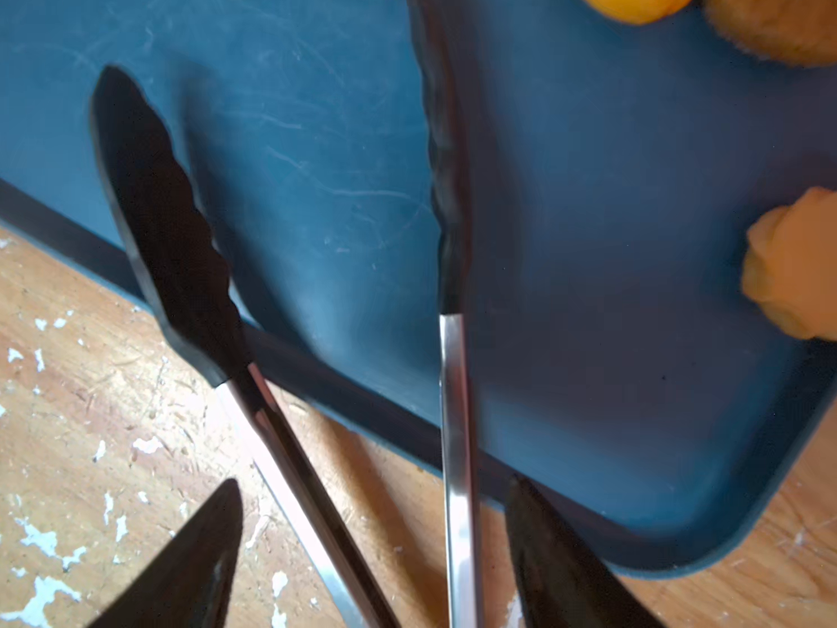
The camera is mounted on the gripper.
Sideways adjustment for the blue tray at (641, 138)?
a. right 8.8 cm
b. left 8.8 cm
a. right 8.8 cm
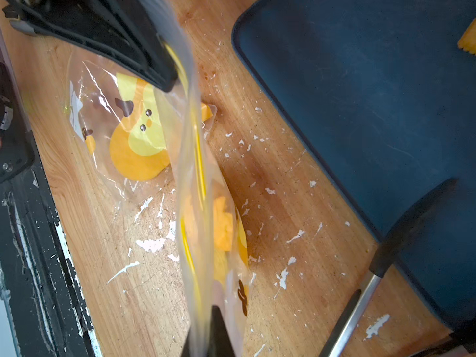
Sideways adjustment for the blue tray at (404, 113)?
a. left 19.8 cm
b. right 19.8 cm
b. right 19.8 cm
